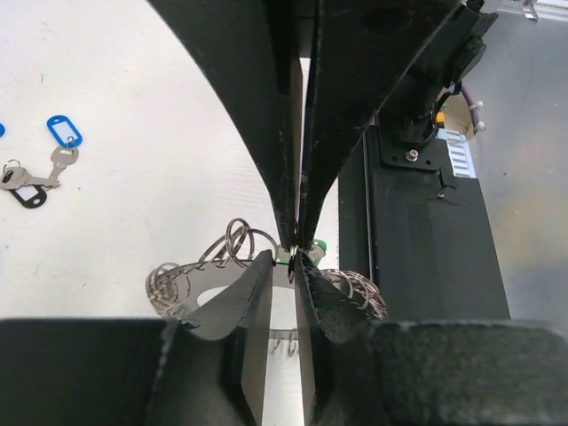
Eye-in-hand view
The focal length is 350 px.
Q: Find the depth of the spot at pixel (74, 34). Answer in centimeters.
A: around 42.9 centimeters
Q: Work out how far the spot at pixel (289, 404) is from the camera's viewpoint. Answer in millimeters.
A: around 277 millimeters
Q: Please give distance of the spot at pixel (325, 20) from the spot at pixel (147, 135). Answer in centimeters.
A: around 35.4 centimeters
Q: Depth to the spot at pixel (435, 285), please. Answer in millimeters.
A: around 336 millimeters
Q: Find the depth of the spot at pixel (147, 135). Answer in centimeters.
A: around 37.5 centimeters
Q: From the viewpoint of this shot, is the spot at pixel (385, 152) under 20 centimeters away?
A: no
